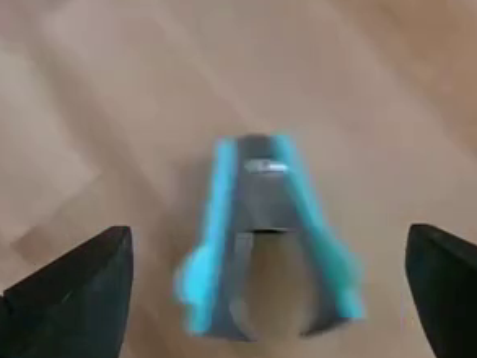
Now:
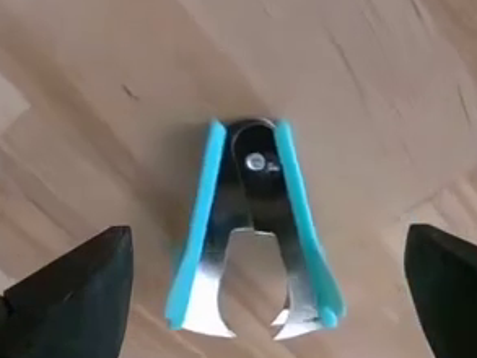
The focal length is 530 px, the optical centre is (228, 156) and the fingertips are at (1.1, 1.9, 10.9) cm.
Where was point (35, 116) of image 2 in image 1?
[97, 184]
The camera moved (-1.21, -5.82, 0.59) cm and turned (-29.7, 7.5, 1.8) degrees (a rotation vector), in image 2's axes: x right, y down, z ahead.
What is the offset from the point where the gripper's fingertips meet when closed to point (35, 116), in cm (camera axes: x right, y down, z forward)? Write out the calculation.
Match in image 1: (97, 184)
Lens distortion: small
Corrected for the turn = (97, 184) rotated by (29.7, -7.5, -1.8) degrees = (-5, -110)
Parallax in y = -110 - 116 = -226 px
Pixels from centre = -110 - 156 = -266 px
Depth = (focal length × move down - pixels from centre × move ahead) / parallax = (530 × (-5.82) - (-266) × 0.59) / (-226) = (-3084.6 - (-156.94)) / (-226) = -2927.66 / (-226) = 13.0 cm
Right of the camera = (x - centre x) × depth / focal length = (35 - 228) × 13.0 / 530 = -4.7 cm
Down from the camera = (y - centre y) × depth / focal length = (116 - 156) × 13.0 / 530 = -1.0 cm
Offset = (right, down, depth) - fingertips = (-4.7, -1.0, 13.0) - (1.1, 1.9, 10.9) = (-5.8, -2.9, 2.1) cm
Would the fingertips close on that exact spot? no
